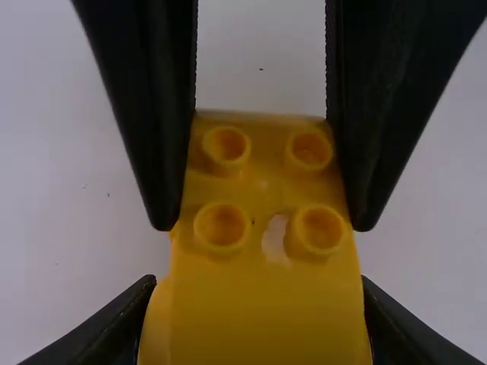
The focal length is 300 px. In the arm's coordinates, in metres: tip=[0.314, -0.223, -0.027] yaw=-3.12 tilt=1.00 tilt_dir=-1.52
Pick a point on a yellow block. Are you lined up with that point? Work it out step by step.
Yellow block: pixel (262, 285)
Spot straight below the gripper: (251, 293)
Gap right in the picture ≈ 0.004 m
Gap up in the picture ≈ -0.007 m (measured parallel to the ground, though from here the point appears above the landing spot)
Picture right, in the arm's axes = (cos(yaw), sin(yaw)) = (cos(-3.12), sin(-3.12)) = (-1.000, -0.022)
Picture up, in the arm's axes = (-sin(yaw), cos(yaw)) = (0.022, -1.000)
Move = gap right * picture right + gap up * picture up = 0.004 * (-1.000, -0.022) + (-0.007) * (0.022, -1.000) = (-0.004, 0.007) m
Target = tip + move = (0.314, -0.223) + (-0.004, 0.007) = (0.310, -0.216) m
Length of the move = sqrt((-0.004)^2 + 0.007^2) = 0.008 m
Lined up (within 0.02 m)? 0.008 < 0.02, so yes
